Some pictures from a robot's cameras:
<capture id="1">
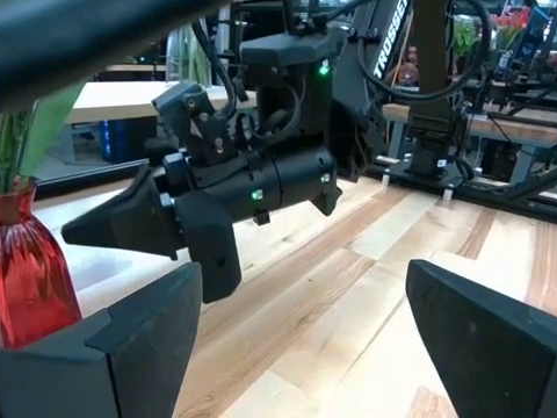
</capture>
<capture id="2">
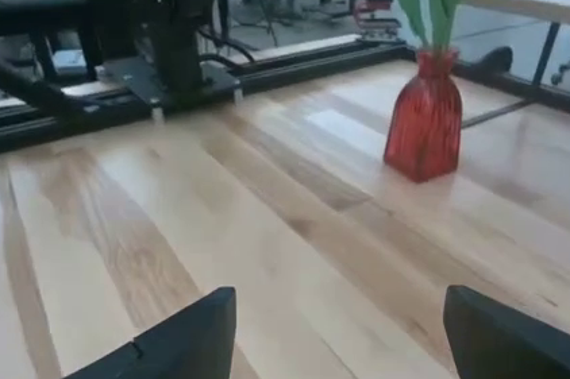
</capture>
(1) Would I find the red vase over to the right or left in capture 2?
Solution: Right
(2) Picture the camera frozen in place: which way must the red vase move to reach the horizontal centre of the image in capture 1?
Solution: Right
